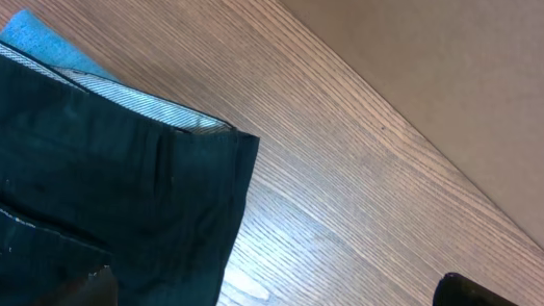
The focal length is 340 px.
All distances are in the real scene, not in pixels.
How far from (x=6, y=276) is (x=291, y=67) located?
0.31 metres

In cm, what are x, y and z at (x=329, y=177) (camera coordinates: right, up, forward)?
(6.4, -2.7, 37.3)

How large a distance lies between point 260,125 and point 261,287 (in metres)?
0.17

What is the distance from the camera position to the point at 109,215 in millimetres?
243

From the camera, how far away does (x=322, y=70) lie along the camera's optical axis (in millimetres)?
388

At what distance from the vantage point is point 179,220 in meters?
0.25

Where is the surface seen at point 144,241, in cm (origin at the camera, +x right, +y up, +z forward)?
(-9.2, -6.4, 24.3)

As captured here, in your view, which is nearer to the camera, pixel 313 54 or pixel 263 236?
pixel 263 236

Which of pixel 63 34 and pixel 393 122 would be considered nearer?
pixel 63 34

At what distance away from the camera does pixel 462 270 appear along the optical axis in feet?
1.33

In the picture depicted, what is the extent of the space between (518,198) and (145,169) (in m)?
0.41

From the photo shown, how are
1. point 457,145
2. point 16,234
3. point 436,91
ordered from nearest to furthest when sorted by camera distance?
point 16,234 → point 436,91 → point 457,145

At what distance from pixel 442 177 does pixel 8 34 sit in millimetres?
466

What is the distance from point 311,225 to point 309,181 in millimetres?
47

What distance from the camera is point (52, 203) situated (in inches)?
9.39

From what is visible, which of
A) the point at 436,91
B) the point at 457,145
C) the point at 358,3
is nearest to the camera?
the point at 358,3

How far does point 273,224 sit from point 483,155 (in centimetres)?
24.7

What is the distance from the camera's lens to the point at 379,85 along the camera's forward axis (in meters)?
0.39

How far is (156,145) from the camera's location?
0.25m

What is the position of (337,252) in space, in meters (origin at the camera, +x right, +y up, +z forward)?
(0.072, -0.109, 0.364)

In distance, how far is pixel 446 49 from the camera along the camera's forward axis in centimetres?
29.2

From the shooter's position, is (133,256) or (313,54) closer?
(133,256)

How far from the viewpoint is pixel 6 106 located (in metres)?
0.23
